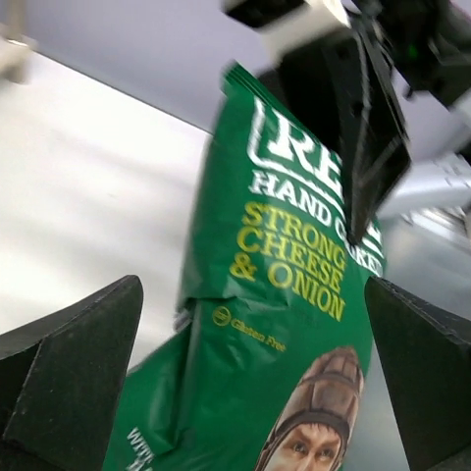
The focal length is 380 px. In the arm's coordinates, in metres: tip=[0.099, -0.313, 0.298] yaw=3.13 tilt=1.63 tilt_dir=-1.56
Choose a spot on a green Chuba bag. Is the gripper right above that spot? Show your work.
Green Chuba bag: pixel (274, 360)
Spot straight below the gripper: (227, 330)
Error right in the picture ≈ 0.025 m
Error up in the picture ≈ -0.007 m
Picture right, in the arm's axes = (cos(yaw), sin(yaw)) = (cos(3.13), sin(3.13)) = (-1.000, 0.012)
Picture up, in the arm's axes = (-sin(yaw), cos(yaw)) = (-0.012, -1.000)
Move = error right × picture right + error up × picture up = 0.025 × (-1.000, 0.012) + (-0.007) × (-0.012, -1.000) = (-0.025, 0.007) m
Target = tip + move = (0.099, -0.313) + (-0.025, 0.007) = (0.074, -0.306) m
Distance to move = √((-0.025)² + 0.007²) = 0.026 m
Lined up (within 0.02 m)? 0.026 ≥ 0.02, so no
